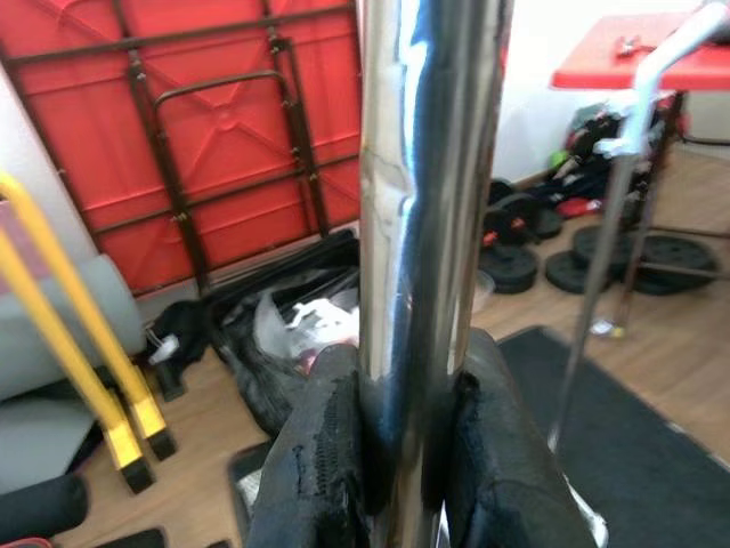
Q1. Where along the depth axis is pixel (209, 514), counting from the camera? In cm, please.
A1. 92.5 centimetres

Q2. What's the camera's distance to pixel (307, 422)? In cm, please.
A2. 7.0 centimetres

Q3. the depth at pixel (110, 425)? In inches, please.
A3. 41.8 inches

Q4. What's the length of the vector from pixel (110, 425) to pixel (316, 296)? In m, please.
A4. 0.568 metres

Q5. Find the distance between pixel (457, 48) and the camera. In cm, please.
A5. 5.6 centimetres

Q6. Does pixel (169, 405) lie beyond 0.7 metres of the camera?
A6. yes

